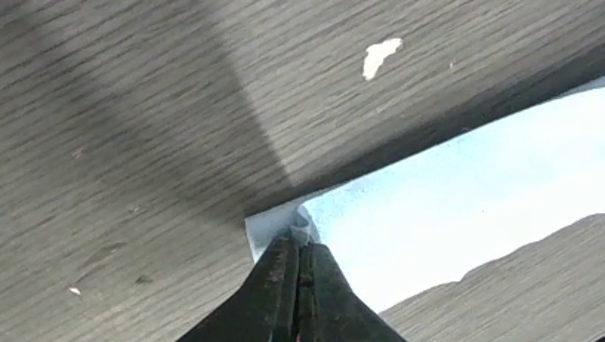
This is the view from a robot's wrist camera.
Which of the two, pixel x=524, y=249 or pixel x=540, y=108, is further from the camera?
pixel x=524, y=249
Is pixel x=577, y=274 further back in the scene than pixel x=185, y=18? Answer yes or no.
yes
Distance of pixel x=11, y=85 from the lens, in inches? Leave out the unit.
4.2
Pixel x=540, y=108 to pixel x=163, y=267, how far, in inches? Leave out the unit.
4.0
